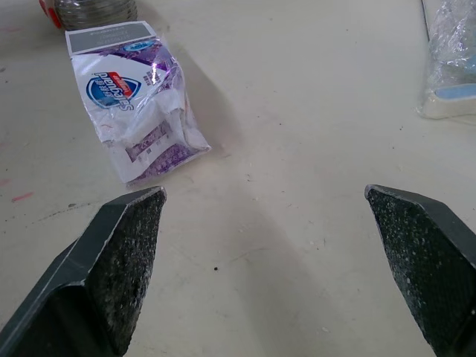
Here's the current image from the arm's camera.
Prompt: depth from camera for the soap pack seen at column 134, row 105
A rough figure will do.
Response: Close to 16 centimetres.

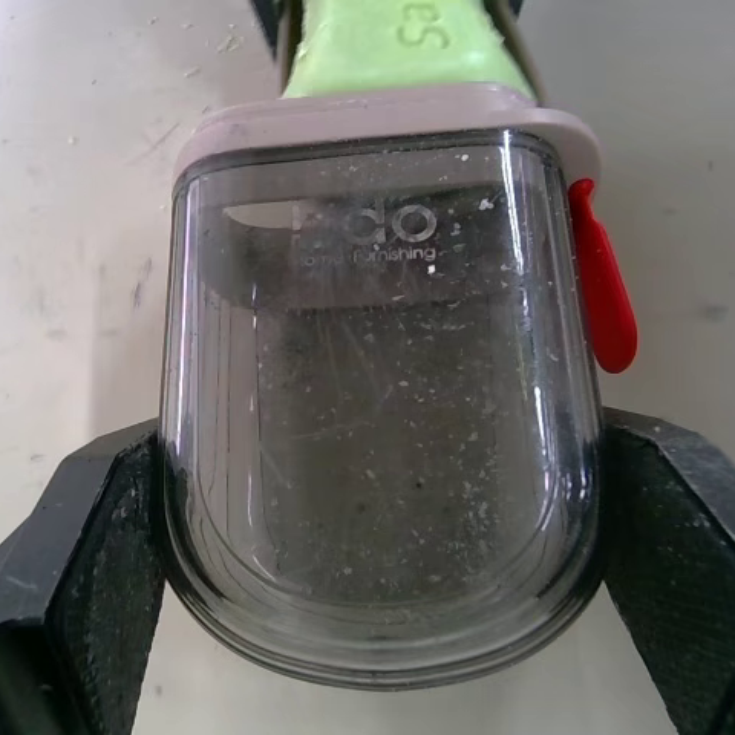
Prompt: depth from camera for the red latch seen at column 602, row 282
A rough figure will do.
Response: Close to 9 centimetres.

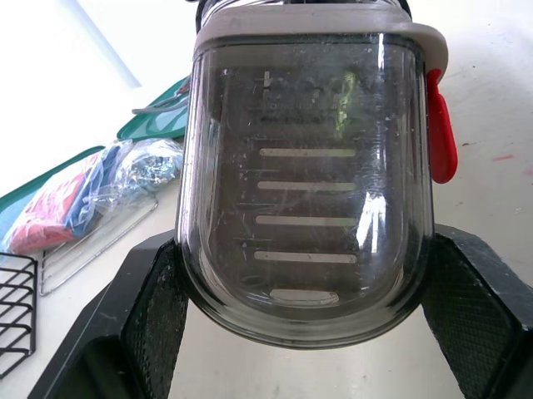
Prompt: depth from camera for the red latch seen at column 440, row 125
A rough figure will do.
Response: Close to 8 centimetres.

